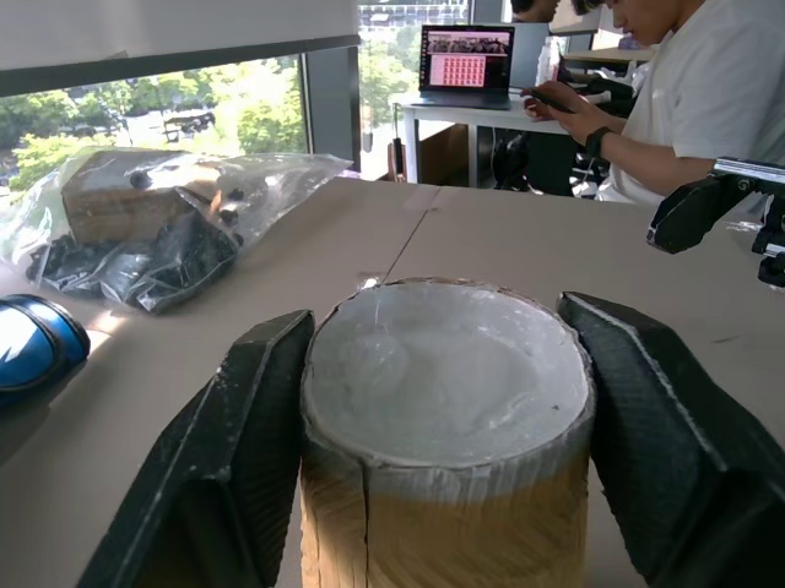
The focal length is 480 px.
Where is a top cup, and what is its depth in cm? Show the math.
Location: (447, 417)
Opposite edges: (306, 433), (590, 433)
Size in pixels = 590 − 306 = 284 px
Physical size ≈ 4.4 cm
Distance from the camera = focal length × physical size / size in pixels = 480 × 4.4 / 284 = 7.4 cm
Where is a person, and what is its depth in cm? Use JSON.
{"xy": [700, 98], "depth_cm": 77.2}
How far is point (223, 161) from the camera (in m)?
0.575
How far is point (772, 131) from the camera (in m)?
0.765
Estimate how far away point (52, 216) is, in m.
0.424
